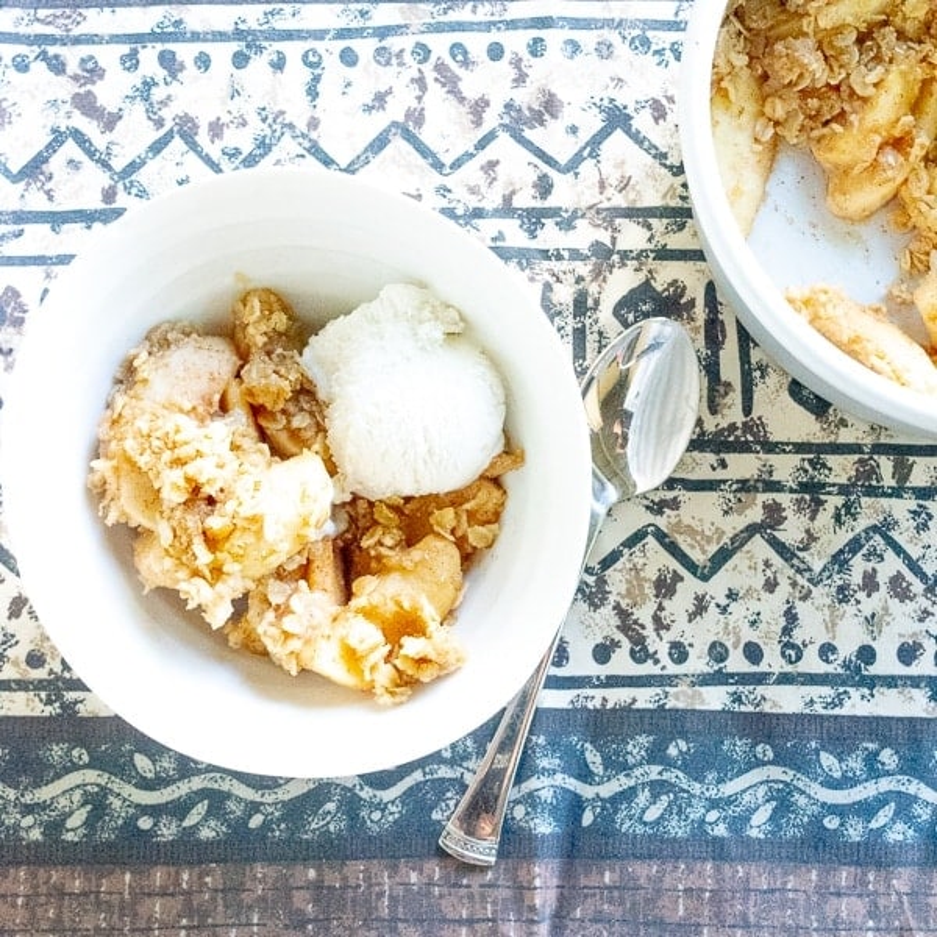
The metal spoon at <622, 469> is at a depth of 569 millimeters.
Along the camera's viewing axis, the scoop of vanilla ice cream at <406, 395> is 518 millimeters out.
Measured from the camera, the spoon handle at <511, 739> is 566 millimeters away.
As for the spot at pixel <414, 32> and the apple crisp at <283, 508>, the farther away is the spot at pixel <414, 32>.
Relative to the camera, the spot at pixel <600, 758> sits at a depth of 578 millimeters.
